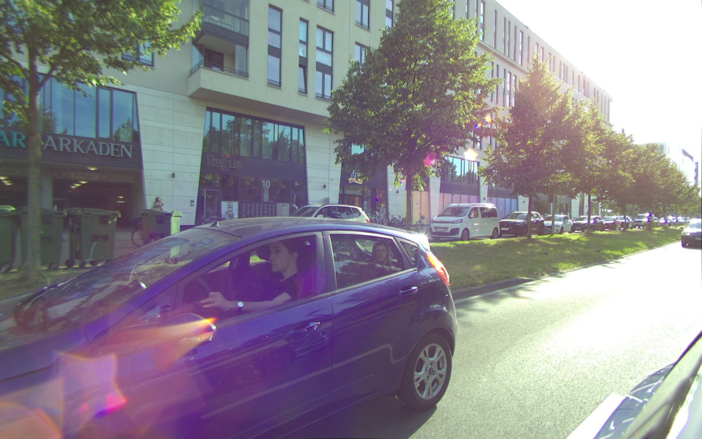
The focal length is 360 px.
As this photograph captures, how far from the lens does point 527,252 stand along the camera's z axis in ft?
44.3

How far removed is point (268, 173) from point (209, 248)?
21.8 meters

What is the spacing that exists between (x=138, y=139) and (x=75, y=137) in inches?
104

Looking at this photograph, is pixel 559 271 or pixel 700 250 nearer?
pixel 559 271

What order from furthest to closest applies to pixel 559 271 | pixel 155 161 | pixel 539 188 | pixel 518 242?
pixel 155 161 > pixel 539 188 > pixel 518 242 > pixel 559 271

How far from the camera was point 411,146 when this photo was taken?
12687 mm

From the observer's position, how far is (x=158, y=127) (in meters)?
19.3

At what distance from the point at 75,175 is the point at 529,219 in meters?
25.8

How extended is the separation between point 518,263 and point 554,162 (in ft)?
27.9

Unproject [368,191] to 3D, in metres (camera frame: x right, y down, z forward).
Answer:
(1.87, -1.91, 30.36)

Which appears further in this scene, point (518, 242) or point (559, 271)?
point (518, 242)

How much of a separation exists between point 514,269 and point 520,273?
40 centimetres

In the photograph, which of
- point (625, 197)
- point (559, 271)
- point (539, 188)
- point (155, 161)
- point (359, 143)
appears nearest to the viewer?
point (559, 271)

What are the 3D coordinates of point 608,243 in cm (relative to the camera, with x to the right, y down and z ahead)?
(1356, 140, 1877)

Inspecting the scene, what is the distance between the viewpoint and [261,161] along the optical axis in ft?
76.7

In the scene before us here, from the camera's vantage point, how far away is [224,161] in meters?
21.8

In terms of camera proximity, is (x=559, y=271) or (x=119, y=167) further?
(x=119, y=167)

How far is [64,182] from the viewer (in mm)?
24438

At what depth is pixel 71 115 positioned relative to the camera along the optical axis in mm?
17012

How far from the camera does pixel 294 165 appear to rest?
24.9 meters

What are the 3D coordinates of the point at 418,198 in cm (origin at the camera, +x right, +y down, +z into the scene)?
(673, -155, 3391)

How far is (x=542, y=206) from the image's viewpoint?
2065 inches

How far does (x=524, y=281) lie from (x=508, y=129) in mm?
12699
